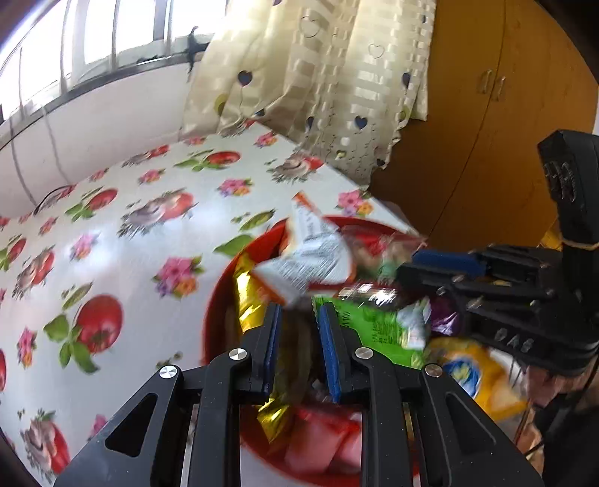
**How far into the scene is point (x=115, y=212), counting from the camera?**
10.4 inches

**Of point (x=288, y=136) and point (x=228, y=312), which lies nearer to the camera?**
point (x=228, y=312)

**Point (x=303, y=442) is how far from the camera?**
3.8 inches

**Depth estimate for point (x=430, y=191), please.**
31.3 inches

